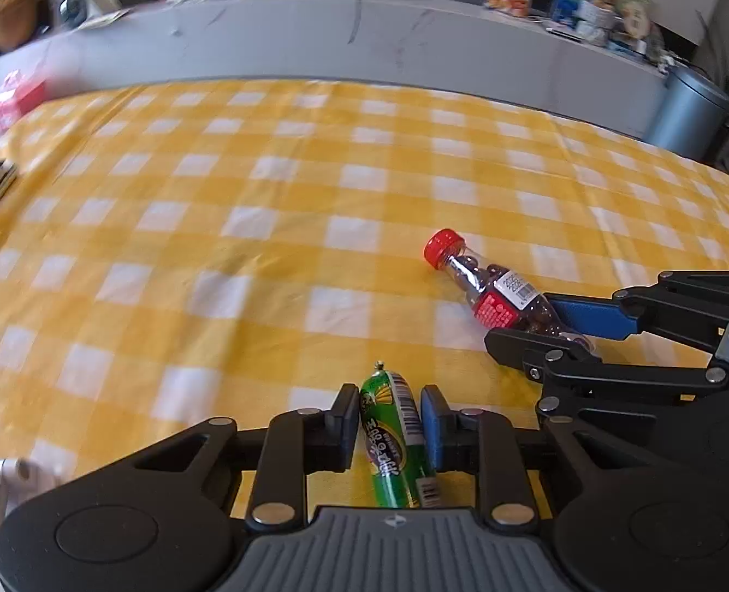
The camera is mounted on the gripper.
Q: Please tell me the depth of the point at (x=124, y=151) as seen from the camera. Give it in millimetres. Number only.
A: 281
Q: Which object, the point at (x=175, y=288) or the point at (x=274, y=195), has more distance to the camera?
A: point at (x=274, y=195)
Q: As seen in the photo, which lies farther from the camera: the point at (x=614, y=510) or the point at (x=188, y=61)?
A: point at (x=188, y=61)
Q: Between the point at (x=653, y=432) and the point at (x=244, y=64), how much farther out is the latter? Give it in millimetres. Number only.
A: 1133
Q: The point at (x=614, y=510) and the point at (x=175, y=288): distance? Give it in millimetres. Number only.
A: 211
